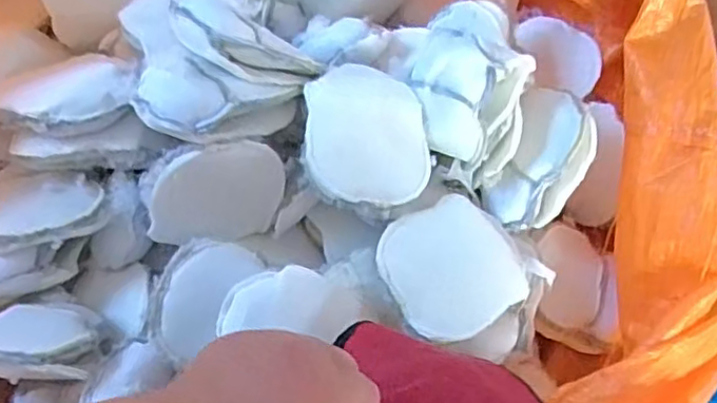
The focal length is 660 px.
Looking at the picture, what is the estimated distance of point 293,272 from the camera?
65.1 cm

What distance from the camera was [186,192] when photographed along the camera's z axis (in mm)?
685

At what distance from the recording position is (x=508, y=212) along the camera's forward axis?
0.789 m

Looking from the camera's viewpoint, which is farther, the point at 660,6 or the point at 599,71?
the point at 599,71

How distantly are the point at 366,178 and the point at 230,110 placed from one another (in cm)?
16.0

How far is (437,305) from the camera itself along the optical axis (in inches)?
27.05

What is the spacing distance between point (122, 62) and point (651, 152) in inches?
23.78

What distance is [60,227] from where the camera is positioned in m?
0.686

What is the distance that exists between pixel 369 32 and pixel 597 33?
0.345m

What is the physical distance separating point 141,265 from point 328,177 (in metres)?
0.261

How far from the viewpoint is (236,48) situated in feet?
2.235

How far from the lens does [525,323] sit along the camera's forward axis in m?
0.741

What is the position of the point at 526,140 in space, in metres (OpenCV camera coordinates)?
(0.206, -0.074, 0.803)

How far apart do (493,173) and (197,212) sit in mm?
349

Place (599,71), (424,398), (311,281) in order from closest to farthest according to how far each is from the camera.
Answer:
(424,398), (311,281), (599,71)

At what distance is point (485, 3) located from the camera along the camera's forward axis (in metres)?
0.864

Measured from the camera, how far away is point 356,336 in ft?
1.824

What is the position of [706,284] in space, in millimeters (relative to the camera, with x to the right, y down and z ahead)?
(371, 88, 698)

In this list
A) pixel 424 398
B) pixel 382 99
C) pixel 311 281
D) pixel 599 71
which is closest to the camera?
pixel 424 398

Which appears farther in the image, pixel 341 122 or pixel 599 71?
pixel 599 71

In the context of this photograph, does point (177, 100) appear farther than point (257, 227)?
No

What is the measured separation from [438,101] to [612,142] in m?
0.291

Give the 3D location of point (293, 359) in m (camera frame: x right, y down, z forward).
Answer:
(-0.031, 0.076, 0.317)
